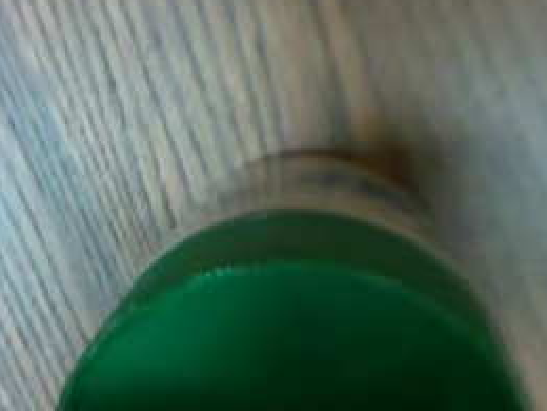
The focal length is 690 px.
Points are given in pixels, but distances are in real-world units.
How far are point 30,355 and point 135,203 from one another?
50mm

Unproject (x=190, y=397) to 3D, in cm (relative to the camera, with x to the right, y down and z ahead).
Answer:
(-1.1, 2.5, 8.9)

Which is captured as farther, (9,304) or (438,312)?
(9,304)

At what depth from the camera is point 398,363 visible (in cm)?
8.6

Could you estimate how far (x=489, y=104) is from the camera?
15.5 centimetres

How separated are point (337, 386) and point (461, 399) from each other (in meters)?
0.017

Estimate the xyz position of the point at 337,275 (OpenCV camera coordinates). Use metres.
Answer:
(0.008, 0.008, 0.083)

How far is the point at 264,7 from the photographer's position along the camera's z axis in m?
0.156

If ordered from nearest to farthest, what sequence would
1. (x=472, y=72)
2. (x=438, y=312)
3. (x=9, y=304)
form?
1. (x=438, y=312)
2. (x=472, y=72)
3. (x=9, y=304)

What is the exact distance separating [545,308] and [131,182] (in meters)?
0.106

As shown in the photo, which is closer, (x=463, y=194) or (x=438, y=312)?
(x=438, y=312)

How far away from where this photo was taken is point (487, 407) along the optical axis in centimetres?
8.7

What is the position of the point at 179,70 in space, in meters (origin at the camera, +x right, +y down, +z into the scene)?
(-0.021, -0.031, 0.160)

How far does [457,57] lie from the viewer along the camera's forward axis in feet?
0.505

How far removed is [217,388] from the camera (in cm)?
8.8

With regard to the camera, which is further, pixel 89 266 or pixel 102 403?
pixel 89 266

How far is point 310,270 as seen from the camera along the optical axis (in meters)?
0.081

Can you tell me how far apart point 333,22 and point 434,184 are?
4.4cm

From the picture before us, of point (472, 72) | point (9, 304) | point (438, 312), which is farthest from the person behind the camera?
point (9, 304)

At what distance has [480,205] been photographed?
0.160 meters

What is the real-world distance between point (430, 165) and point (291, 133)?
3.3cm

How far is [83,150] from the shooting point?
16.6 cm

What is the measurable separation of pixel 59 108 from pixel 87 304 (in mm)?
49
